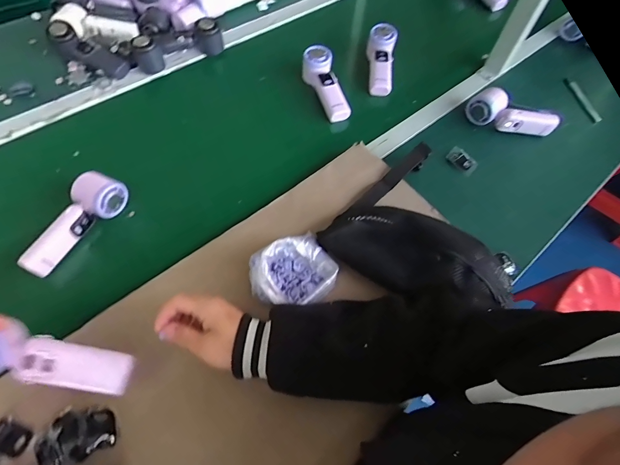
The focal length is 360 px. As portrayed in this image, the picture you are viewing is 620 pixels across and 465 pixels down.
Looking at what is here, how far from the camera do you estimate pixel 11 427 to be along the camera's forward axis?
0.395 meters

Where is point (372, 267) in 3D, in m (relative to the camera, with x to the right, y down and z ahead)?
(0.087, 0.049, 0.498)

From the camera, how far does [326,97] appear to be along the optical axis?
0.689 m

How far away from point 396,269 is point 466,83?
0.577 meters

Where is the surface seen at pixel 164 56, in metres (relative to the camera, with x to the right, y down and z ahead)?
(-0.301, -0.365, 0.738)

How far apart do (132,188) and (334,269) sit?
598mm

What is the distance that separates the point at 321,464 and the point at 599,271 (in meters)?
0.875

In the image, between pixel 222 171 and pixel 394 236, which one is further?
pixel 222 171

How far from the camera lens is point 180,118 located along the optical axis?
82.0cm

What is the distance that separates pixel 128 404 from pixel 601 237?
71.87 inches

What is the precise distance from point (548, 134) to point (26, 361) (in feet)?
2.951

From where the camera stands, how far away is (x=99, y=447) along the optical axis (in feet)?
1.299

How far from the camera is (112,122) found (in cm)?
80.3

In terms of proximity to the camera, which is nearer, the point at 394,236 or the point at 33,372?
the point at 33,372

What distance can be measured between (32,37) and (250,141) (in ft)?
1.635

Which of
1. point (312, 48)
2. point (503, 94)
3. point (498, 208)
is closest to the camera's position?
point (503, 94)

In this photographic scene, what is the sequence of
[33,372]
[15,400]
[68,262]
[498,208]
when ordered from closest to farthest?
[33,372]
[15,400]
[68,262]
[498,208]

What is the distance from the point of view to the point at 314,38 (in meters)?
1.010

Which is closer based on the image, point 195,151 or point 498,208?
point 195,151

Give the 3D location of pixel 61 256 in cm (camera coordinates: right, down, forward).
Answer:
(-35.4, 3.4, 50.6)

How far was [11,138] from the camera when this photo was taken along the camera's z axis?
2.071 feet

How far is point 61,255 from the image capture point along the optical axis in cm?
50.6

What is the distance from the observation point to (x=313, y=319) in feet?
1.471
